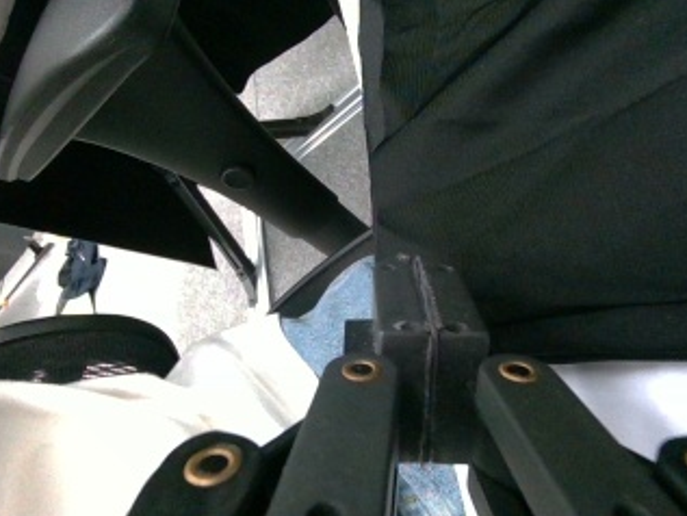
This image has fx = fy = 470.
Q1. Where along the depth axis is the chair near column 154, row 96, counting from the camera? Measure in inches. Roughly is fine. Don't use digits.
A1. eleven inches

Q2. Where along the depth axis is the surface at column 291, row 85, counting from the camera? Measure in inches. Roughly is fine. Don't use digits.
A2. fifty-two inches

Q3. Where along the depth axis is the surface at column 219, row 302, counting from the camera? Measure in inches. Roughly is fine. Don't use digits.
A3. fifty-seven inches

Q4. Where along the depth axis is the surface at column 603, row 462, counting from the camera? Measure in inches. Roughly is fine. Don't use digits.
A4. two inches

